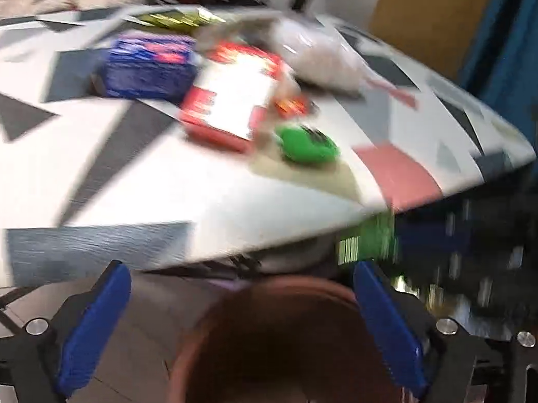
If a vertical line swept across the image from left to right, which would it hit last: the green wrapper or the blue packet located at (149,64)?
the green wrapper

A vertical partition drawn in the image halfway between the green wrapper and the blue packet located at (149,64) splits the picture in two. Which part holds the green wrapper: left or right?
right

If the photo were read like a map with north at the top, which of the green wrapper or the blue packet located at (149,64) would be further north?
the blue packet

